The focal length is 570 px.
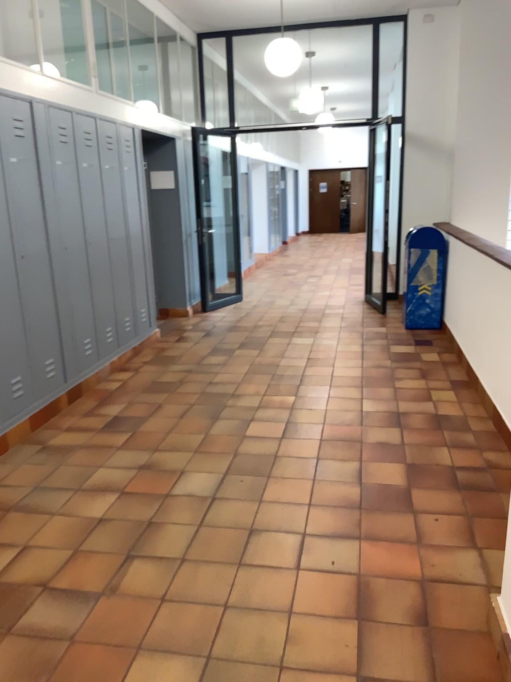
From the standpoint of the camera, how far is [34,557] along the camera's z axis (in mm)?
2469

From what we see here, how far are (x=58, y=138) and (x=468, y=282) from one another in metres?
3.38

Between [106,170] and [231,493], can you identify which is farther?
[106,170]

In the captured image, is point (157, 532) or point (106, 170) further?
point (106, 170)

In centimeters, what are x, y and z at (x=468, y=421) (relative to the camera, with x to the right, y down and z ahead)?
(141, 58, 376)

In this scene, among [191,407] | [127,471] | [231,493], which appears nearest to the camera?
[231,493]

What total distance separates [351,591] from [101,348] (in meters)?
3.29

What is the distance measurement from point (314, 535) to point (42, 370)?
231 centimetres

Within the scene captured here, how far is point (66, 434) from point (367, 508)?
2.04 m

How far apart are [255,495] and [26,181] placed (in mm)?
2485

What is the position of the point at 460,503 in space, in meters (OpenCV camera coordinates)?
(1.01, 0.83, 2.79)

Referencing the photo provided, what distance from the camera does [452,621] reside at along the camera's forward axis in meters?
2.04

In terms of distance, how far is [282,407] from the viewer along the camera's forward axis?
4098 millimetres

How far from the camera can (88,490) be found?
3.02 metres

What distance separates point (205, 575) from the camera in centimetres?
232

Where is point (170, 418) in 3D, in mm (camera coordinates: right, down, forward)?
(-584, 589, 3967)

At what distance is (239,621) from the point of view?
2068mm

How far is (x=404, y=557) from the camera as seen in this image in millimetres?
2395

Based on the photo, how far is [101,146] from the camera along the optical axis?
4715 millimetres

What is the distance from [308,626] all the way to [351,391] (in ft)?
8.08

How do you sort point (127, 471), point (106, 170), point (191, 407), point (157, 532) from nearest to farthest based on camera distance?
point (157, 532), point (127, 471), point (191, 407), point (106, 170)

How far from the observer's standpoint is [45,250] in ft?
12.9
